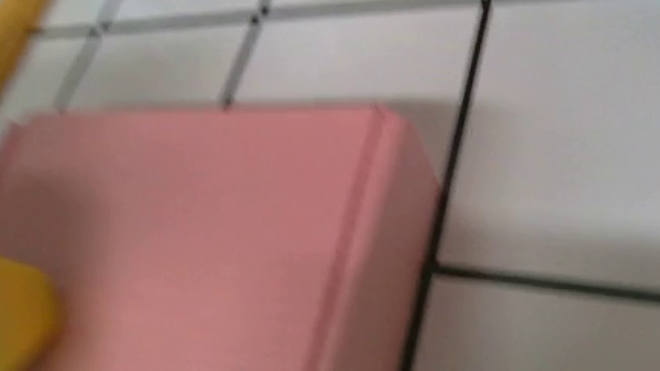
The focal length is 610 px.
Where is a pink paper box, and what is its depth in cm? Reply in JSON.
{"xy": [242, 240], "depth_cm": 15.5}
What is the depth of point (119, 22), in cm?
29.7
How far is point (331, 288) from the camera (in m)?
0.140
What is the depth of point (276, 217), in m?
0.154
